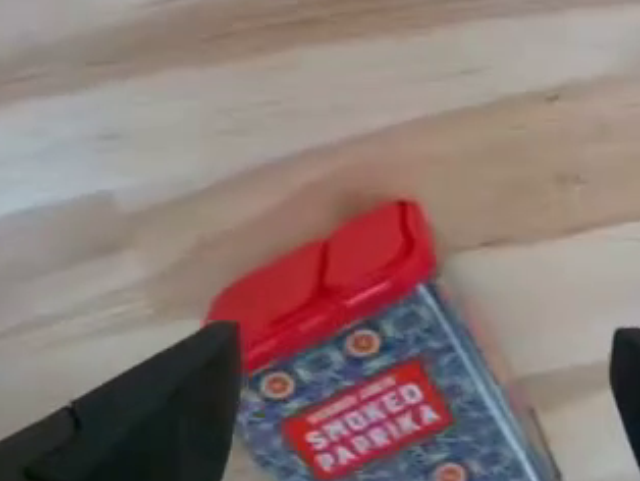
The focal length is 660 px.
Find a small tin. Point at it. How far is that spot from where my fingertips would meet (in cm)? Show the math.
Where the fingertips would meet: at (429, 352), depth ~ 11.0 cm
Small tin: at (388, 431), depth ~ 16.0 cm
Ahead = object depth - fingertip depth = 16.0 - 11.0 = 5.0 cm
Right of the fingertips ~ -0.5 cm
Down from the fingertips ~ 2.8 cm
Distance = sqrt(ahead**2 + right**2 + down**2) = sqrt(5.0**2 + (-0.5)**2 + 2.8**2) = 5.8 cm
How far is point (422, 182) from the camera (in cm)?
18.3
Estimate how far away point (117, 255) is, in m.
0.190
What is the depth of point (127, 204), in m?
0.184
